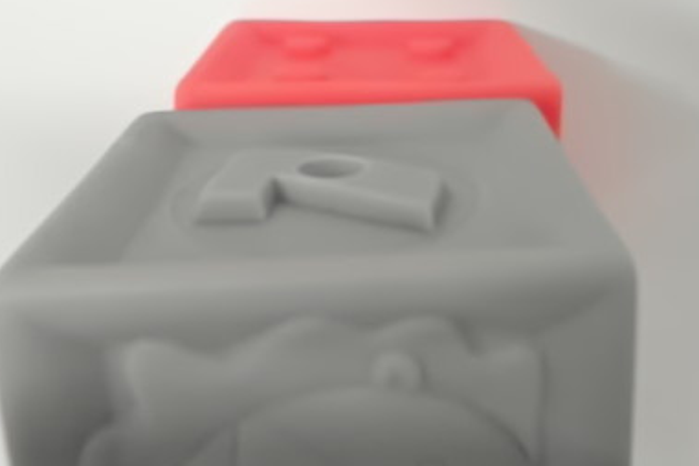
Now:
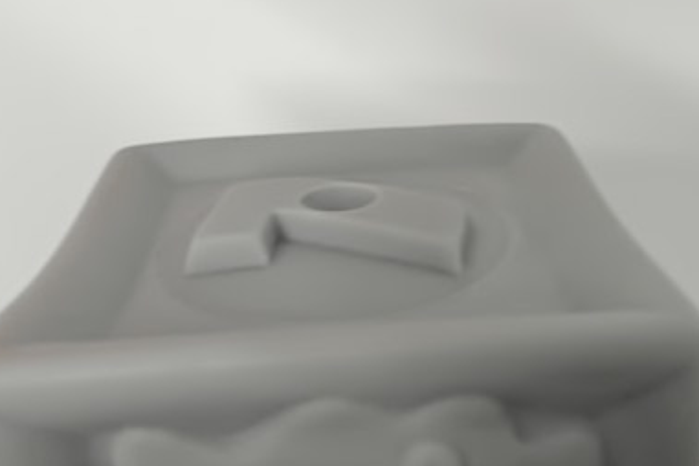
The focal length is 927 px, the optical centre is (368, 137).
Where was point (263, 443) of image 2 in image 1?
moved
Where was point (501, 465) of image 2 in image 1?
moved
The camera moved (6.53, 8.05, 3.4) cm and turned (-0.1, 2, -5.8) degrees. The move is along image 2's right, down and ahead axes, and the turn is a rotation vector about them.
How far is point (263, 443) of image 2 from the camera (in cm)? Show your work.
In image 1: it moved, so can't triangulate
Estimated depth ≈ 7.0 cm
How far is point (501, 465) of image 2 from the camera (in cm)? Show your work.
In image 1: it moved, so can't triangulate
Estimated depth ≈ 7.2 cm
